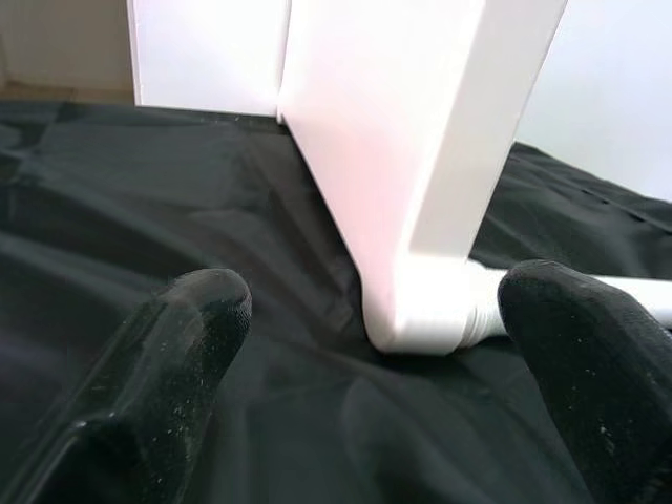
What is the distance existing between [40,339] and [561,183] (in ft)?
1.990

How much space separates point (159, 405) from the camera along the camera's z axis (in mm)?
62

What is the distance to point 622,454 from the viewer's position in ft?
0.211

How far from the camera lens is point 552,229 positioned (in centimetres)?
39.9

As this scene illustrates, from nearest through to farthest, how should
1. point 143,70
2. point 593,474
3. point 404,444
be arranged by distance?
1. point 593,474
2. point 404,444
3. point 143,70

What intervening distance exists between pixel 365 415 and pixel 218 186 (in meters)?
0.261

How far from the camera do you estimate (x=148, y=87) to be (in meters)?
0.558

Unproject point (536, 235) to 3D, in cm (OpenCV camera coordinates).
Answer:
(17.6, -1.8, 37.6)

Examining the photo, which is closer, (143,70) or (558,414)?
(558,414)

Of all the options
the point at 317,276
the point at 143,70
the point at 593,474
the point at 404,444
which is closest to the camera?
the point at 593,474

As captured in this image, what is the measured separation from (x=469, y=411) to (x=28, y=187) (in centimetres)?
33.7

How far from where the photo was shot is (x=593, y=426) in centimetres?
7.0

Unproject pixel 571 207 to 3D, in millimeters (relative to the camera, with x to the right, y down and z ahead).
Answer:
(266, -56, 480)

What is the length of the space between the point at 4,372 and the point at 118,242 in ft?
0.357

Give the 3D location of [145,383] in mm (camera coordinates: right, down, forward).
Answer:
(-28, 18, 60)

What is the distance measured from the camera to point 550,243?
1.198ft

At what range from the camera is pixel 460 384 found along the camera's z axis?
17.8 centimetres

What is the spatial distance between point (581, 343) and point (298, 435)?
0.341 ft

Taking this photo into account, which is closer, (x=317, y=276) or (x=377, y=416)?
(x=377, y=416)

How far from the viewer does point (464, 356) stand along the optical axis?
0.640 feet

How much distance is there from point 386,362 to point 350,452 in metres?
0.050

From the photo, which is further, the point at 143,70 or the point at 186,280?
the point at 143,70

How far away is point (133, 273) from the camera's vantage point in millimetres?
223
